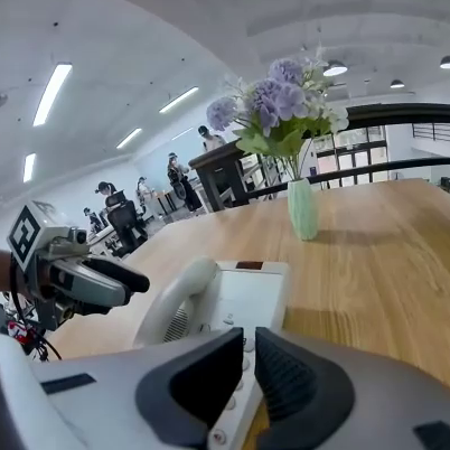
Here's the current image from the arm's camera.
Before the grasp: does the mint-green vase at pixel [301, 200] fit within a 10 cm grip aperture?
Yes
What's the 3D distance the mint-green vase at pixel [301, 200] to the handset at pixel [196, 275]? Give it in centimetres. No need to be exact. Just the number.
22
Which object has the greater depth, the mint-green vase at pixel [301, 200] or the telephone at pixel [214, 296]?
mint-green vase
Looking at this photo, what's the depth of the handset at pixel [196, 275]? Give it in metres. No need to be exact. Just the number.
0.22
